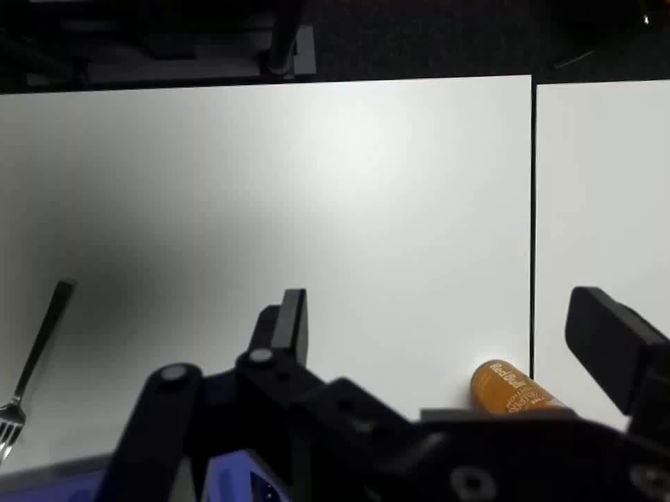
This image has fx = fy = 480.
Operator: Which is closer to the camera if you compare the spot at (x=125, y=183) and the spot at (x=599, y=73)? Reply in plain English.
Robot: I'd say the spot at (x=125, y=183).
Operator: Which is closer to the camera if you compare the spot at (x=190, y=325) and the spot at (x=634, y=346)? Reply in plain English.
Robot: I'd say the spot at (x=634, y=346).
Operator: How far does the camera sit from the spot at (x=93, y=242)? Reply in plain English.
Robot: Estimated at 45.0 cm.
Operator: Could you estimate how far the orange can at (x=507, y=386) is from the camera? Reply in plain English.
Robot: Roughly 48.3 cm.
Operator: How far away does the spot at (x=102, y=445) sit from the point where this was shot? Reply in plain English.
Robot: It's about 48.3 cm away.
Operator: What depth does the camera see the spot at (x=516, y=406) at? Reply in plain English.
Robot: I'd say 45.8 cm.
